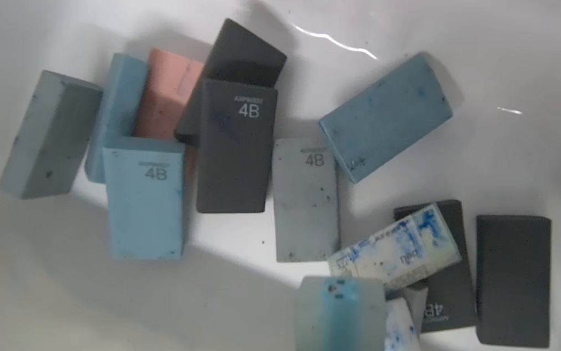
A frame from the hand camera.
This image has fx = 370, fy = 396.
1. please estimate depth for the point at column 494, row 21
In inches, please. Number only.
3.9
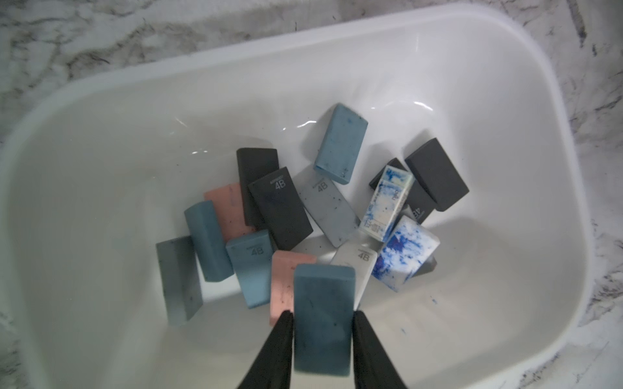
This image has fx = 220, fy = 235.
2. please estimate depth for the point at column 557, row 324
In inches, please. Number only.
4.3
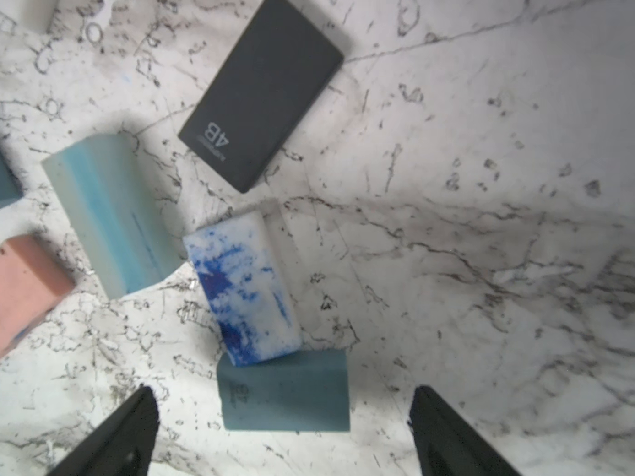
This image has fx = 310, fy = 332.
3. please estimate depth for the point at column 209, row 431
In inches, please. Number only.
4.7
